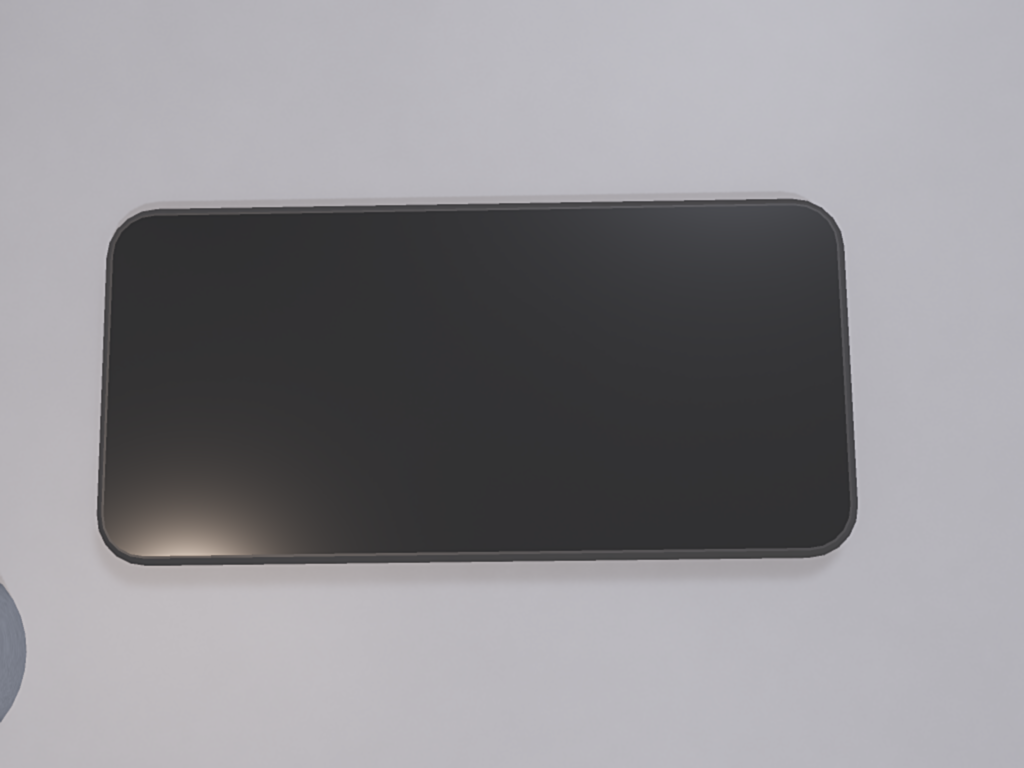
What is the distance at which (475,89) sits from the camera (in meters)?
0.273

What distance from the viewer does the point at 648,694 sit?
0.253m

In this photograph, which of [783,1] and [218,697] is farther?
[783,1]

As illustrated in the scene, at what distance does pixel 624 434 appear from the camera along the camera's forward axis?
0.829 ft

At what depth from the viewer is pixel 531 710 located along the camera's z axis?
253 mm

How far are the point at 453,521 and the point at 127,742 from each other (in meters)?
0.081

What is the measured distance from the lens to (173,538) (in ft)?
0.824

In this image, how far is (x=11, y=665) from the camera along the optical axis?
0.249 meters

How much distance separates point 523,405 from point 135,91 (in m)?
0.112

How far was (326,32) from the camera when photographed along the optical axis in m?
0.275

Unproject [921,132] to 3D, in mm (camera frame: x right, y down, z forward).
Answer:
(89, -55, 270)

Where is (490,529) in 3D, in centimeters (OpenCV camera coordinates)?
(-0.4, 2.9, 25.0)

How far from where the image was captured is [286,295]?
258 mm

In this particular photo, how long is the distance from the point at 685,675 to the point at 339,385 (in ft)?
0.304

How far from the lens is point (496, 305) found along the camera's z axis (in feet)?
0.844

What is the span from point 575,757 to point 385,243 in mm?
113

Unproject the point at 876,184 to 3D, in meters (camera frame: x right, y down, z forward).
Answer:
(0.079, -0.043, 0.268)

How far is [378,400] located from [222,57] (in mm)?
87

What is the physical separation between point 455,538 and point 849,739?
0.295 ft
